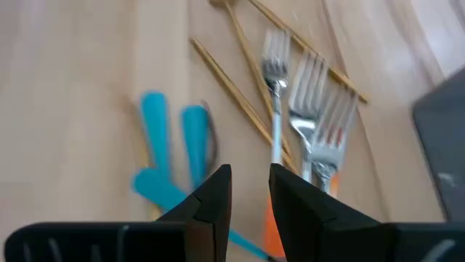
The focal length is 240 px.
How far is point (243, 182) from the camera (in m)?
0.17
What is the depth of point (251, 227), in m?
0.16
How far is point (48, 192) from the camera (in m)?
0.16
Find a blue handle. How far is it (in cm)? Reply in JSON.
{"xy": [154, 105], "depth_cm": 18.3}
